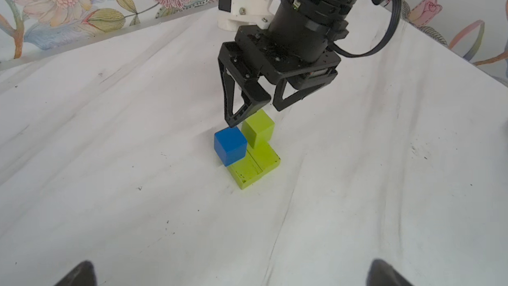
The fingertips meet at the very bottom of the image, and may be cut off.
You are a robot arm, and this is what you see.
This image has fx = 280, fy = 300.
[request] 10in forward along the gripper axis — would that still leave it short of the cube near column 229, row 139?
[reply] nope
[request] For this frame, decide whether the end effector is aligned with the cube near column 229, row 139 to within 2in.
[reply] nope
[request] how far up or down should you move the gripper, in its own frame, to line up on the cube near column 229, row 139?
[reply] down 3.1in
